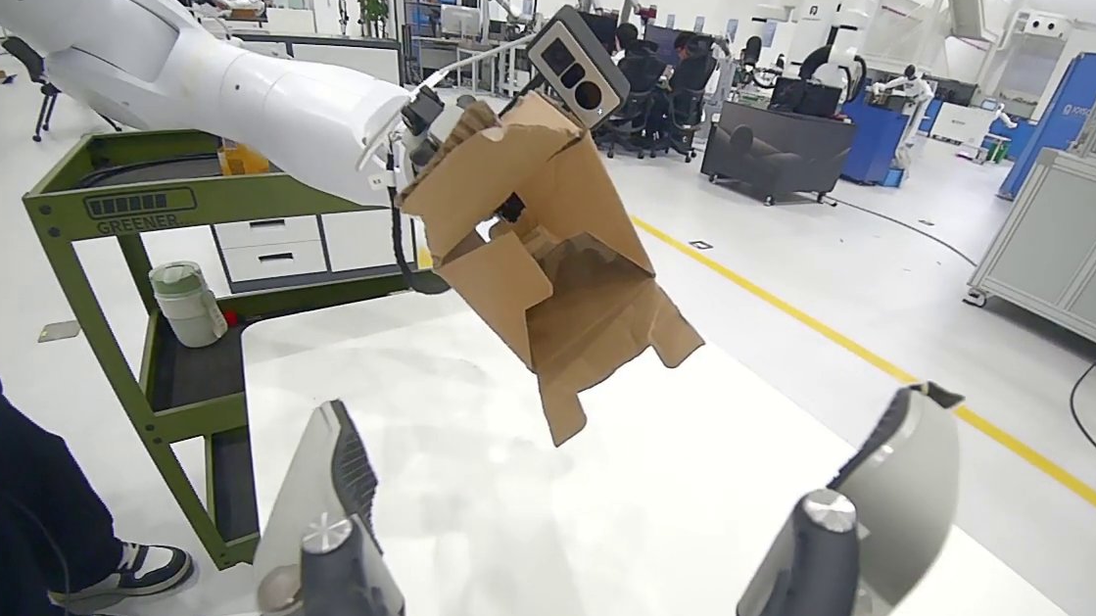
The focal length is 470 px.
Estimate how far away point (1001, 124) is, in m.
5.336
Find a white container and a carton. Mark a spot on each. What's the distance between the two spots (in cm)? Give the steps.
White container: at (188, 304), depth ≈ 77.1 cm
Carton: at (564, 270), depth ≈ 25.0 cm
Offset in the image plane ≈ 66.6 cm
Depth offset = 77.1 - 25.0 = 52.1 cm
Straight-line distance = √(offset in the image plane² + depth offset²) = √(66.6² + 52.1²) = 84.6 cm
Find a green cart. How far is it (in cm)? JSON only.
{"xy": [105, 199], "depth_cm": 49.0}
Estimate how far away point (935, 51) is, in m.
5.389
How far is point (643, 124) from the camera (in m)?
4.276
